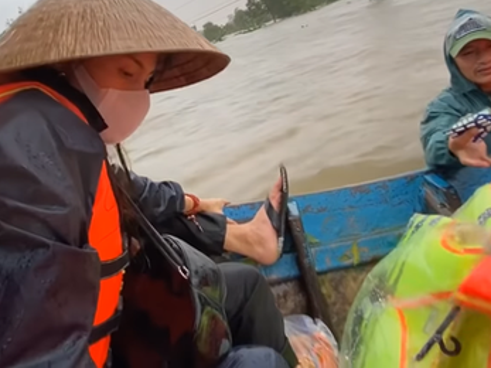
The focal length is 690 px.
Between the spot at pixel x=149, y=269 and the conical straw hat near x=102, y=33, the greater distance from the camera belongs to the spot at pixel x=149, y=269.
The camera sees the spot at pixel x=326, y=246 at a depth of one hundred eighty-one centimetres.
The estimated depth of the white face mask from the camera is one hundred four centimetres.
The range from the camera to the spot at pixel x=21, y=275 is eighty-two centimetres.
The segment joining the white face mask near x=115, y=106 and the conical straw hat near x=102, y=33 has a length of twelve centimetres.
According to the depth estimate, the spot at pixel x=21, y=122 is eighty-seven centimetres from the camera.
